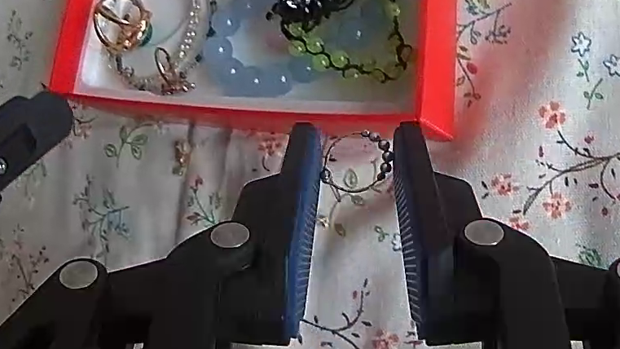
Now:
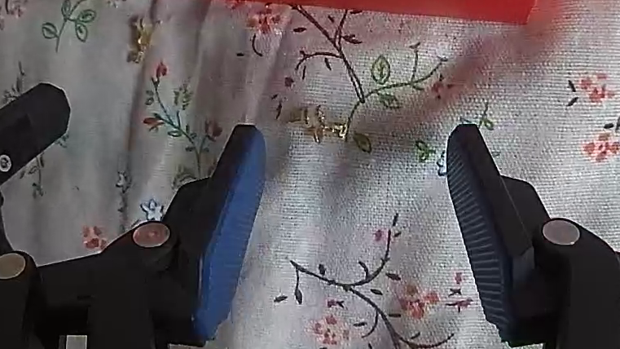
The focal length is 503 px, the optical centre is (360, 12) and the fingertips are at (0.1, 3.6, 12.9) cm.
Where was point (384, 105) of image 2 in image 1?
[354, 203]
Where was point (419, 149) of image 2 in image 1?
[378, 233]
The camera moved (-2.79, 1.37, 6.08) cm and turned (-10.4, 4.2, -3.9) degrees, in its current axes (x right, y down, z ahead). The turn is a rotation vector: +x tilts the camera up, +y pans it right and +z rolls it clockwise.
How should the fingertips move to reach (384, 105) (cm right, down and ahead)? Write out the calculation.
Same point in image 1: (354, 203)
Lens distortion: small
Without the rotation = (354, 203) rotated by (10.4, -4.2, 3.9) degrees = (309, 103)
Disparity in x = 309 − 384 = -75 px
Pixels from centre = 309 − 360 = -51 px
Depth = (focal length × move right − pixels from centre × move ahead) ÷ disparity = (503 × (-2.79) − (-51) × 6.08) ÷ (-75) = (-1403.37 − (-310.08)) ÷ (-75) = -1093.29 ÷ (-75) = 14.6 cm
Right of the camera = (x − centre x) × depth ÷ focal length = (384 − 360) × 14.6 ÷ 503 = 0.7 cm
Down from the camera = (y − centre y) × depth ÷ focal length = (105 − 12) × 14.6 ÷ 503 = 2.7 cm
From the fingertips = (right, down, depth) − fingertips = (0.7, 2.7, 14.6) − (0.1, 3.6, 12.9) = (0.6, -0.9, 1.7) cm
Would closing now pinch that exact spot? no
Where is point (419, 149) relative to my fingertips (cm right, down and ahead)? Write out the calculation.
Same point in image 1: (378, 233)
Lens distortion: noticeable, but triangulation still works here
Without the rotation = (378, 233) rotated by (10.4, -4.2, 3.9) degrees = (330, 131)
Disparity in x = 330 − 419 = -89 px
Pixels from centre = 330 − 360 = -30 px
Depth = (focal length × move right − pixels from centre × move ahead) ÷ disparity = (503 × (-2.79) − (-30) × 6.08) ÷ (-89) = (-1403.37 − (-182.4)) ÷ (-89) = -1220.97 ÷ (-89) = 13.7 cm
Right of the camera ≈ 1.7 cm
Down from the camera ≈ 3.9 cm
From the fingertips = (right, down, depth) − fingertips = (1.7, 3.9, 13.7) − (0.1, 3.6, 12.9) = (1.6, 0.3, 0.8) cm
Would closing now pinch that exact spot? maybe
